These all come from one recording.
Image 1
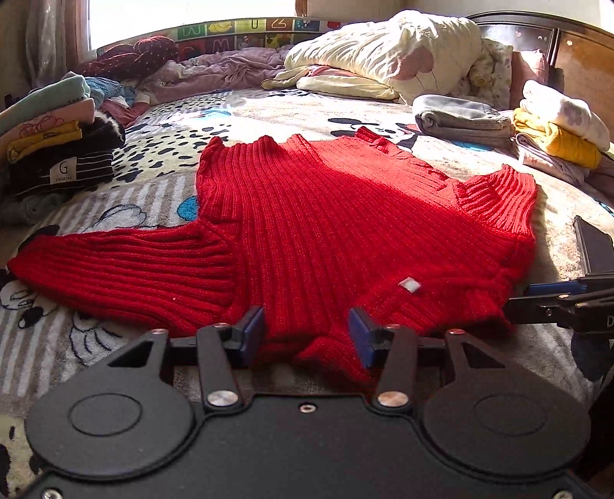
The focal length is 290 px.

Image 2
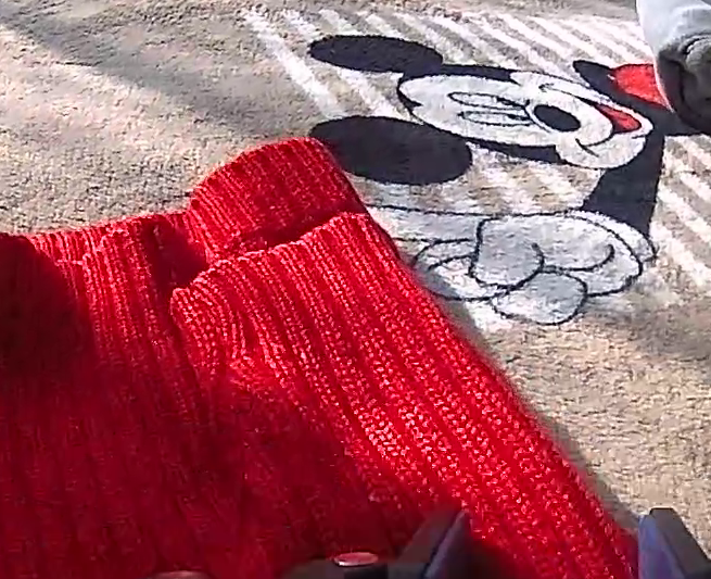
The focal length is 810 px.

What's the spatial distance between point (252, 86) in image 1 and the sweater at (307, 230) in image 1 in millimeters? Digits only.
1192
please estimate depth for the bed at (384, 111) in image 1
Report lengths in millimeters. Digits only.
653
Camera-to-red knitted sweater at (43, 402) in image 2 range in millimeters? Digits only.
197
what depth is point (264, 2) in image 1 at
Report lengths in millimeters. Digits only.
1219
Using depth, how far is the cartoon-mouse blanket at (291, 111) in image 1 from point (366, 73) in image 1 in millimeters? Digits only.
417
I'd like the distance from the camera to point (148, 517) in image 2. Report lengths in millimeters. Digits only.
174
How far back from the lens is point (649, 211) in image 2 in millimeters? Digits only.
319
